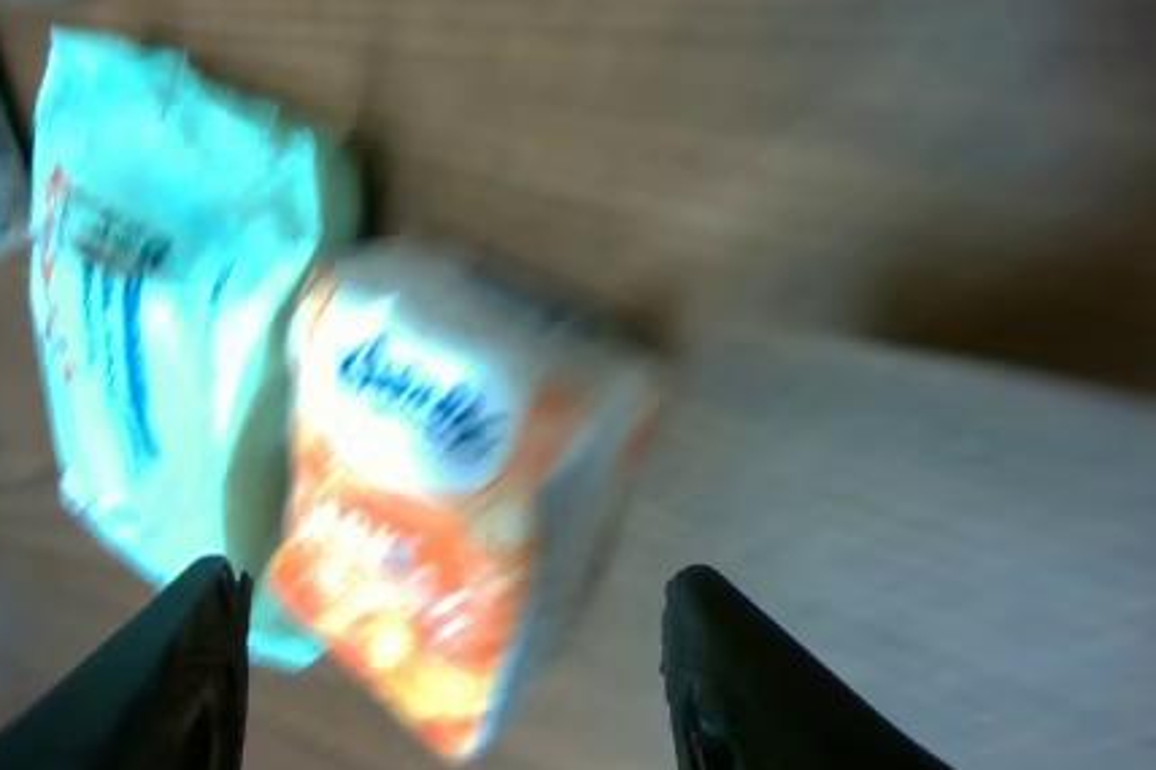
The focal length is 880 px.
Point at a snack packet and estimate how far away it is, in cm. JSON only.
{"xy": [471, 401], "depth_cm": 11.9}
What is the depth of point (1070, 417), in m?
0.103
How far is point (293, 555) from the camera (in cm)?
15.0
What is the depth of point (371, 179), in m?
0.155
